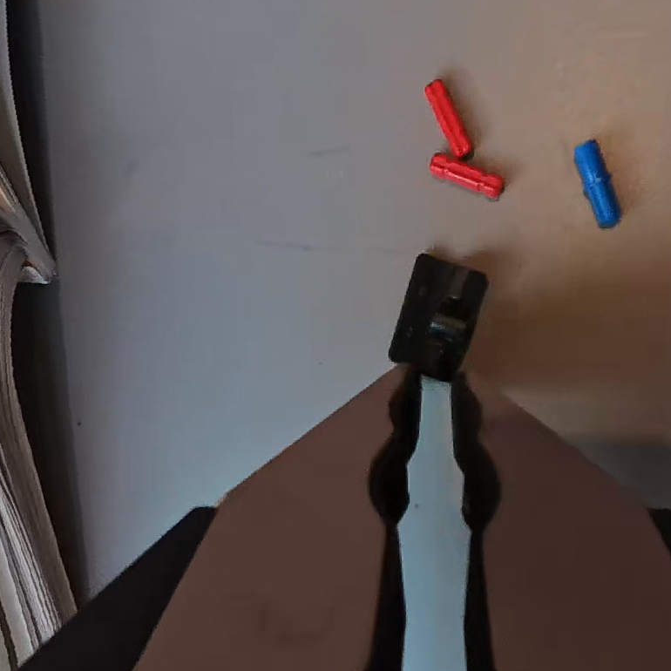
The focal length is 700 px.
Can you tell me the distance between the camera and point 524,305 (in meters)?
0.147

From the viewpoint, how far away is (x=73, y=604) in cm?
18.1

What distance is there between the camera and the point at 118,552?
183 millimetres

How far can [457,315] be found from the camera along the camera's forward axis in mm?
144

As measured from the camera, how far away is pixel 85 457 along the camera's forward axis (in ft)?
0.607

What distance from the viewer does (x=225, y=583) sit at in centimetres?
8.3

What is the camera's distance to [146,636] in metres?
0.077
